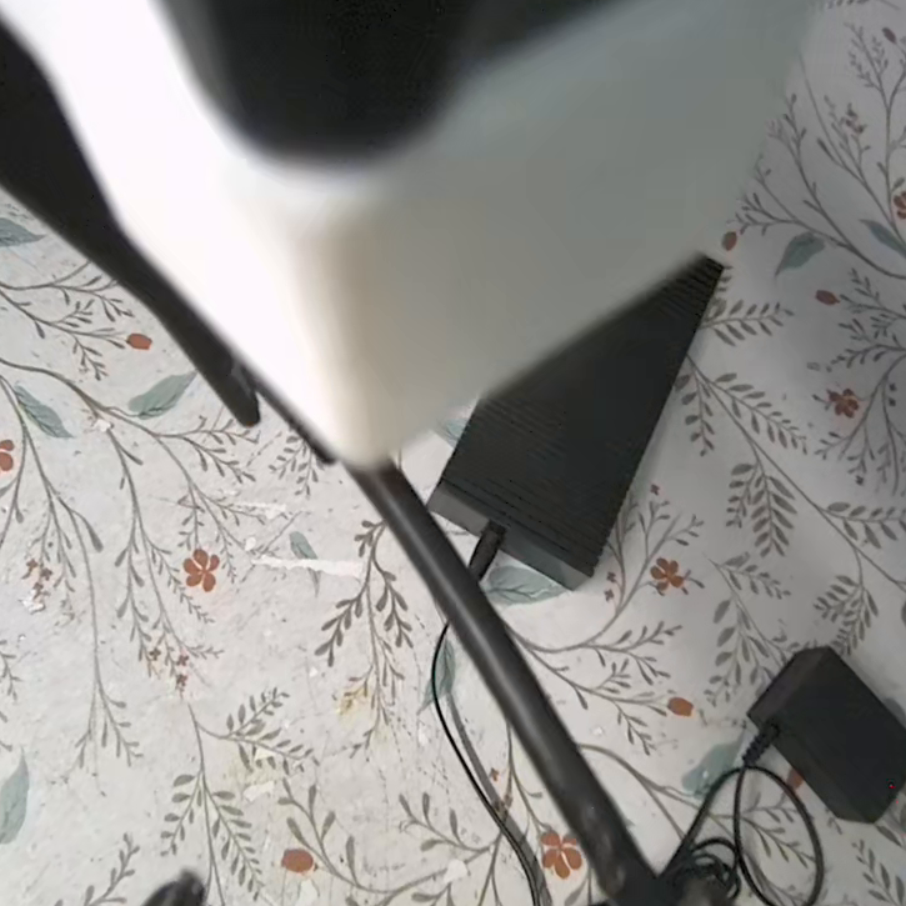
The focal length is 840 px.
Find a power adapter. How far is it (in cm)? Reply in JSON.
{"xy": [831, 726], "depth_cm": 30.5}
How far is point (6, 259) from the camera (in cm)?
33.9
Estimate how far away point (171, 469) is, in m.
0.325
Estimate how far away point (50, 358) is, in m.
0.331
